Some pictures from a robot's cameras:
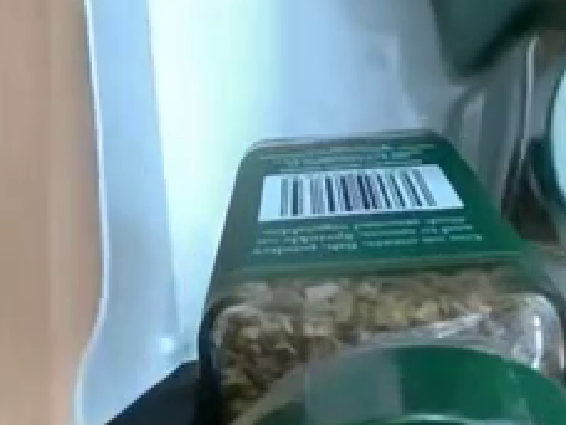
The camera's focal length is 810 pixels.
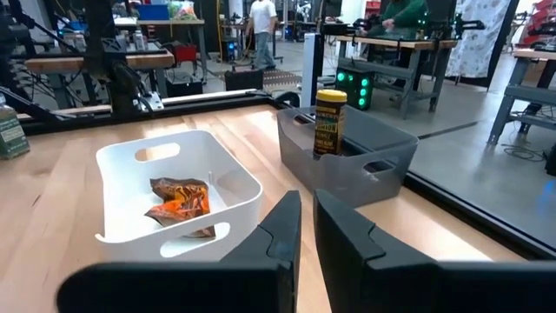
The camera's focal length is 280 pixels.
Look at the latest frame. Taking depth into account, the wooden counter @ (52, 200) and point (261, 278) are 0.45 m apart.
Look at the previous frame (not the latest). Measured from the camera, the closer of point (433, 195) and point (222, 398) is point (222, 398).
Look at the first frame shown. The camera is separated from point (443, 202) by 0.11 m.
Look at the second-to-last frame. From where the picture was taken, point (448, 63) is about 0.22 m away.
